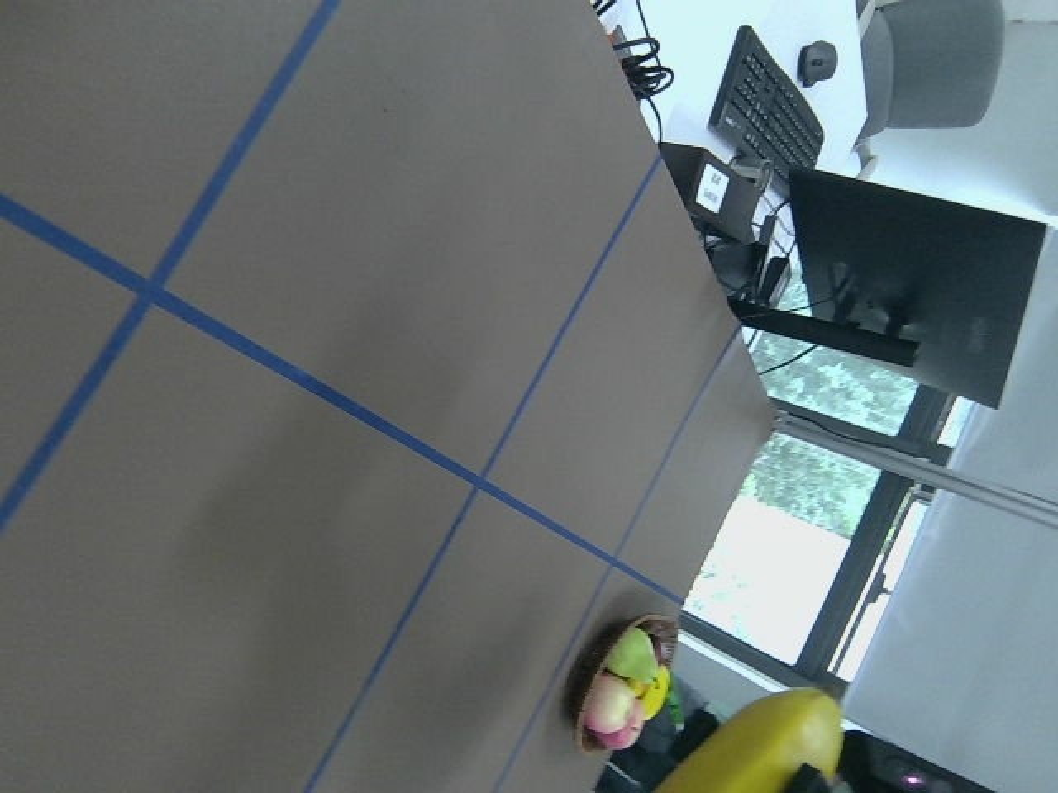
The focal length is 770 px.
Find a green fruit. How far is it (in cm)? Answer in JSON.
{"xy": [630, 660], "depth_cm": 111.0}
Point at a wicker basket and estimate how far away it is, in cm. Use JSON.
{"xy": [658, 626], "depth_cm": 124.2}
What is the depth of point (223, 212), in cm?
45.6
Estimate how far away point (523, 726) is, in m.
1.028
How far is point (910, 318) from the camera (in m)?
1.169
